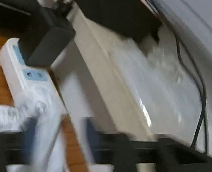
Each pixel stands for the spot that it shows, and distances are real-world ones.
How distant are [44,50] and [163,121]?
0.507 ft

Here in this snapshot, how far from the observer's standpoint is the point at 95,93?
0.281 metres

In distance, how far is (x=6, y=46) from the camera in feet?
0.853

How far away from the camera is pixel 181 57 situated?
285mm

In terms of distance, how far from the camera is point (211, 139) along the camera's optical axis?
0.248 meters

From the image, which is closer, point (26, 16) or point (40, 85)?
point (40, 85)

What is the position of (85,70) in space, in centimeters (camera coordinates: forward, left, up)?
(29.8, 2.7, 2.1)

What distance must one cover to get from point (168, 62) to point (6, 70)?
0.676 feet

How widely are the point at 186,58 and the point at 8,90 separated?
22.7cm

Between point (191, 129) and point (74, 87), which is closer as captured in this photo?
point (191, 129)

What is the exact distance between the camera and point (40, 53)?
0.830 ft

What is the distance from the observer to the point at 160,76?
10.43 inches

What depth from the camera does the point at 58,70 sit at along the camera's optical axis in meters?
0.328

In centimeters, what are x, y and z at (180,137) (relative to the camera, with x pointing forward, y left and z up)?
(20.9, -7.4, -5.1)

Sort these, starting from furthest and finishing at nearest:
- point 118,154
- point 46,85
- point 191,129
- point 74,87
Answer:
point 74,87, point 46,85, point 191,129, point 118,154

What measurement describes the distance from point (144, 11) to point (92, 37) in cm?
9.6

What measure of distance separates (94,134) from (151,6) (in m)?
0.235

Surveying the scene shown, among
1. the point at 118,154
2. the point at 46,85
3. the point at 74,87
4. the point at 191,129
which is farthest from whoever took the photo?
the point at 74,87

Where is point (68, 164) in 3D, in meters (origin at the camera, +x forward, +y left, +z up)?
(0.242, 0.040, -0.089)

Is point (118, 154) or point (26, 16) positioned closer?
point (118, 154)

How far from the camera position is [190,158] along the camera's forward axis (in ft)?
0.264

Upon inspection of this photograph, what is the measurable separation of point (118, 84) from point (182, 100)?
9.5 cm

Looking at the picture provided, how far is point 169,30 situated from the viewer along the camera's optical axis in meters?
0.323
